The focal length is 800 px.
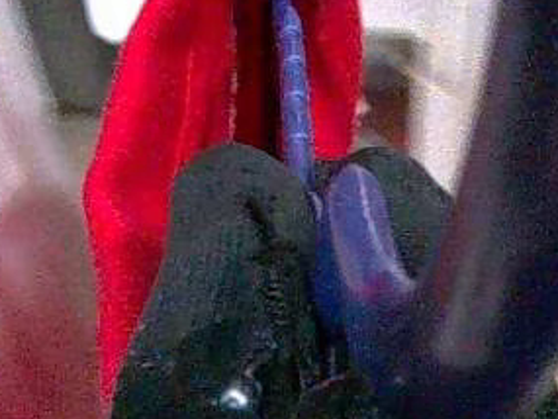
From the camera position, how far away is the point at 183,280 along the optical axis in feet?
0.220

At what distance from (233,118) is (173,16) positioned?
0.021m

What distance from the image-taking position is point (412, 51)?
0.863m

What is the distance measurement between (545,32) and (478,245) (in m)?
0.016

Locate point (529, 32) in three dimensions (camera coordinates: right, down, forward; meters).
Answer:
(0.016, -0.012, 0.052)

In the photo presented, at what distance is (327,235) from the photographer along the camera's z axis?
72mm

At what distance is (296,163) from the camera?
0.115m

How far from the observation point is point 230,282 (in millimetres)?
66

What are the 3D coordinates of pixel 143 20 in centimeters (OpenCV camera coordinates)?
(-2.3, -3.2, 13.1)

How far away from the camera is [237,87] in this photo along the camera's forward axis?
0.141 meters

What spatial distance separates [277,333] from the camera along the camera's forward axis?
0.063 metres

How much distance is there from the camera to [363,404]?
0.063 meters

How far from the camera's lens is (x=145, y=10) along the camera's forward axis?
13.1 centimetres

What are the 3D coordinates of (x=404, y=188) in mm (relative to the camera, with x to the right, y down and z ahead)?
(12, -2, 77)

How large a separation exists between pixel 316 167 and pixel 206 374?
5.5 centimetres
